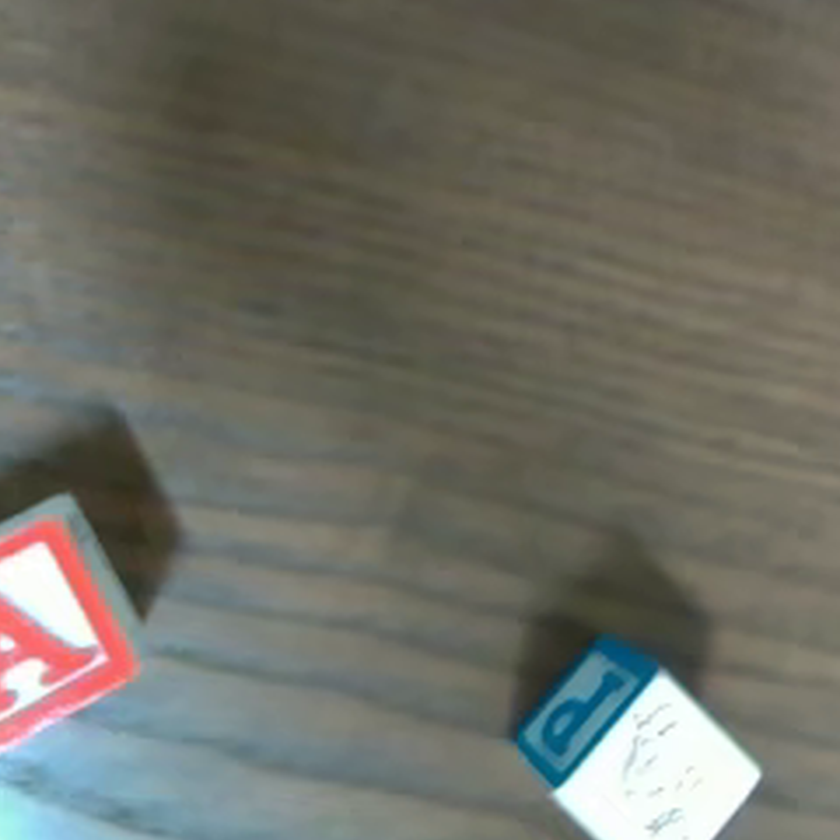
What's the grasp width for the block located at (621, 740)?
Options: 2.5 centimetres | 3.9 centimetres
3.9 centimetres

